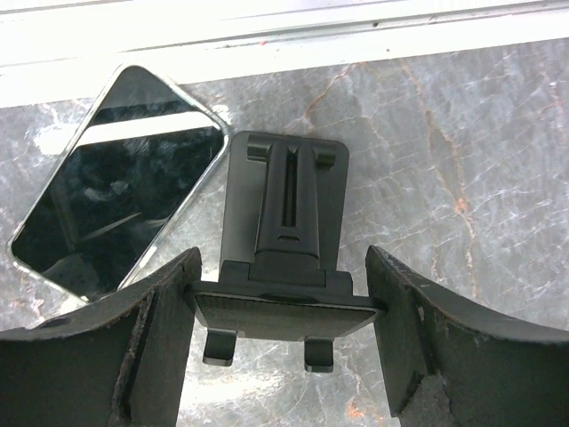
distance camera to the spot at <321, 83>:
22 centimeters.
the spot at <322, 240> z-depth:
21 centimeters.
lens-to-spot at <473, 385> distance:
7 centimeters.
